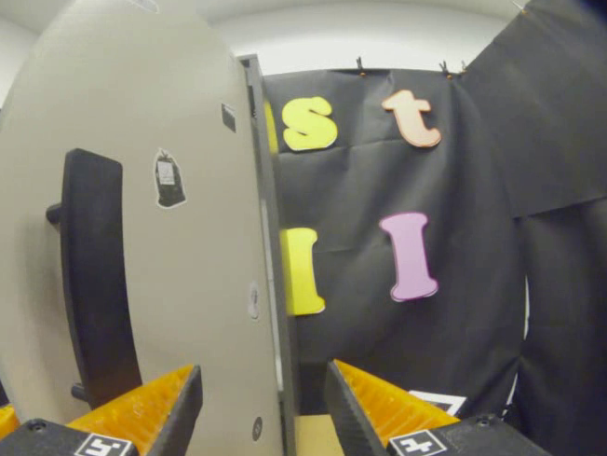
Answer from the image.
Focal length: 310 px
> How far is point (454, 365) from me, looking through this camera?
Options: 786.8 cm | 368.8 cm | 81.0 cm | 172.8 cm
81.0 cm
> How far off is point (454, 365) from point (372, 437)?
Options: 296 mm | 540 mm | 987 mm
987 mm
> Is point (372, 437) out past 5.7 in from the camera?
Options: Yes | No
No
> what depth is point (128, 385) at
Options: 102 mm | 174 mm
102 mm
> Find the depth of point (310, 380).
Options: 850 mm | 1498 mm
850 mm
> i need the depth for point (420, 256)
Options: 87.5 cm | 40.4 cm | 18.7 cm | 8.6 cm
87.5 cm
